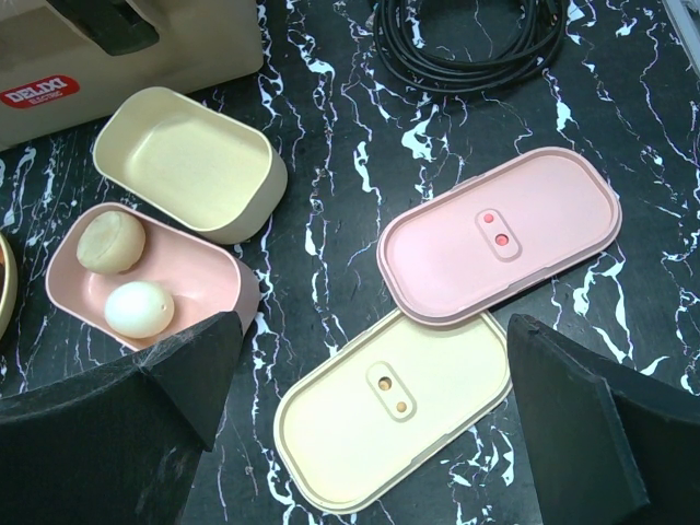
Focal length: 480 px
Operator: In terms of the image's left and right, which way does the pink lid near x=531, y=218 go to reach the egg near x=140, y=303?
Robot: left
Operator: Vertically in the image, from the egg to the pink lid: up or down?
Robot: up
